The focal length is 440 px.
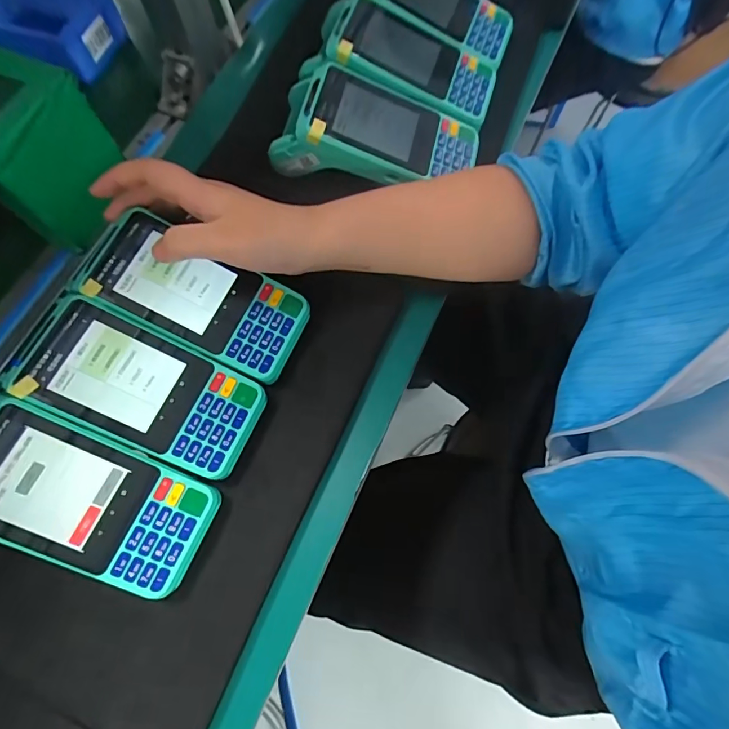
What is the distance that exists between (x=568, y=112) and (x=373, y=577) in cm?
90.1

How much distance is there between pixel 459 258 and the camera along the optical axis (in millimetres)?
339

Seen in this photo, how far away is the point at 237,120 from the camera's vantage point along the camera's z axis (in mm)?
504

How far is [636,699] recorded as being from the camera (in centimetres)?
20.0

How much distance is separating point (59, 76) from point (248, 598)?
387 mm

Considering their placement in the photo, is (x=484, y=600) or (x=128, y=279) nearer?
(x=128, y=279)

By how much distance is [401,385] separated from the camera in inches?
13.92

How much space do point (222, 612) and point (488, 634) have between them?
276mm

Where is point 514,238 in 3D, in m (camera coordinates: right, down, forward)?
(0.111, -0.094, 0.326)

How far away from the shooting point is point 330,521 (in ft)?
1.050

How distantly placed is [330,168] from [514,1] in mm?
297

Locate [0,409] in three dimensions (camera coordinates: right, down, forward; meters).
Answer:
(-0.220, 0.027, 0.266)

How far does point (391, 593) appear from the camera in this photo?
0.477m

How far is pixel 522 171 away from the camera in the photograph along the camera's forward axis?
1.035 feet

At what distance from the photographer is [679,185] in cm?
24.8

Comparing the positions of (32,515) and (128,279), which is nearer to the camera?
(32,515)

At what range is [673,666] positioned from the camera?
196 millimetres

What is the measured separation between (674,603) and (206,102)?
557mm

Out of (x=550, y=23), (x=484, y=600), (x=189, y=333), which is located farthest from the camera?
(x=550, y=23)

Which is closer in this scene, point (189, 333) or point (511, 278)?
point (189, 333)

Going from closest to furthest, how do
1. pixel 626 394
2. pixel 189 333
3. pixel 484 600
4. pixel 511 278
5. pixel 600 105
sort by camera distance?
pixel 626 394, pixel 189 333, pixel 511 278, pixel 484 600, pixel 600 105

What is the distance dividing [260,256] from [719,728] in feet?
1.041

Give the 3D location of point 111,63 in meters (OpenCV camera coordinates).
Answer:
(-0.265, -0.315, 0.460)
